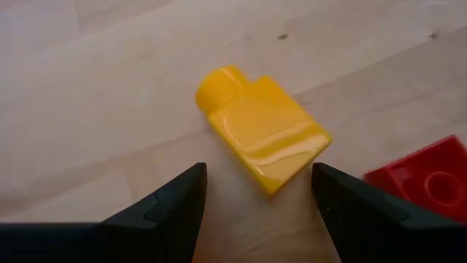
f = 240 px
From which side of the photo should a sideways-moving cover start so that the yellow brick @ column 263, row 135 stays visible longer than the red brick @ column 422, row 175, left or right?
Answer:
right
Answer true or false: in the wrist camera view, the gripper is to the right of the red brick @ column 422, row 175.
Answer:
false
